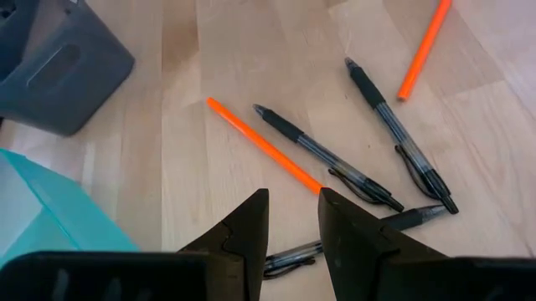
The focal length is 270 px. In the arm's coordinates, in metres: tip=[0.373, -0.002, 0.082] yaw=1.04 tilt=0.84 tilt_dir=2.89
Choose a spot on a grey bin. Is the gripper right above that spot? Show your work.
Grey bin: pixel (65, 61)
Spot straight below the gripper: (324, 235)
Offset right in the image ≈ -0.220 m
Offset up in the image ≈ 0.158 m
Image right, in the arm's axes = (cos(yaw), sin(yaw)) = (cos(1.04), sin(1.04)) = (0.506, 0.862)
Image up, in the arm's axes = (-sin(yaw), cos(yaw)) = (-0.862, 0.506)
Move = offset right × image right + offset up × image up = -0.220 × (0.506, 0.862) + 0.158 × (-0.862, 0.506) = (-0.248, -0.110) m
New position = tip + move = (0.373, -0.002) + (-0.248, -0.110) = (0.125, -0.112) m
Length of the move = √((-0.248)² + (-0.110)²) = 0.271 m
Lined up (within 0.02 m)? 0.271 ≥ 0.02, so no
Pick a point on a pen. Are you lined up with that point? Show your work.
Pen: pixel (425, 176)
Spot straight below the gripper: (324, 235)
Offset right in the image ≈ 0.069 m
Offset up in the image ≈ 0.034 m
Image right, in the arm's axes = (cos(yaw), sin(yaw)) = (cos(1.04), sin(1.04)) = (0.506, 0.862)
Image up, in the arm's axes = (-sin(yaw), cos(yaw)) = (-0.862, 0.506)
Move = offset right × image right + offset up × image up = 0.069 × (0.506, 0.862) + 0.034 × (-0.862, 0.506) = (0.006, 0.077) m
New position = tip + move = (0.373, -0.002) + (0.006, 0.077) = (0.379, 0.075) m
Length of the move = √(0.006² + 0.077²) = 0.077 m
Lined up (within 0.02 m)? 0.077 ≥ 0.02, so no
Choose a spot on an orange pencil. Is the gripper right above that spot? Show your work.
Orange pencil: pixel (269, 149)
Spot straight below the gripper: (324, 235)
Offset right in the image ≈ -0.038 m
Offset up in the image ≈ 0.068 m
Image right, in the arm's axes = (cos(yaw), sin(yaw)) = (cos(1.04), sin(1.04)) = (0.506, 0.862)
Image up, in the arm's axes = (-sin(yaw), cos(yaw)) = (-0.862, 0.506)
Move = offset right × image right + offset up × image up = -0.038 × (0.506, 0.862) + 0.068 × (-0.862, 0.506) = (-0.078, 0.002) m
New position = tip + move = (0.373, -0.002) + (-0.078, 0.002) = (0.295, 0.000) m
Length of the move = √((-0.078)² + 0.002²) = 0.078 m
Lined up (within 0.02 m)? 0.078 ≥ 0.02, so no
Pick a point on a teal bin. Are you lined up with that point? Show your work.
Teal bin: pixel (71, 224)
Spot straight below the gripper: (324, 235)
Offset right in the image ≈ -0.166 m
Offset up in the image ≈ 0.006 m
Image right, in the arm's axes = (cos(yaw), sin(yaw)) = (cos(1.04), sin(1.04)) = (0.506, 0.862)
Image up, in the arm's axes = (-sin(yaw), cos(yaw)) = (-0.862, 0.506)
Move = offset right × image right + offset up × image up = -0.166 × (0.506, 0.862) + 0.006 × (-0.862, 0.506) = (-0.089, -0.140) m
New position = tip + move = (0.373, -0.002) + (-0.089, -0.140) = (0.284, -0.142) m
Length of the move = √((-0.089)² + (-0.140)²) = 0.166 m
Lined up (within 0.02 m)? 0.166 ≥ 0.02, so no
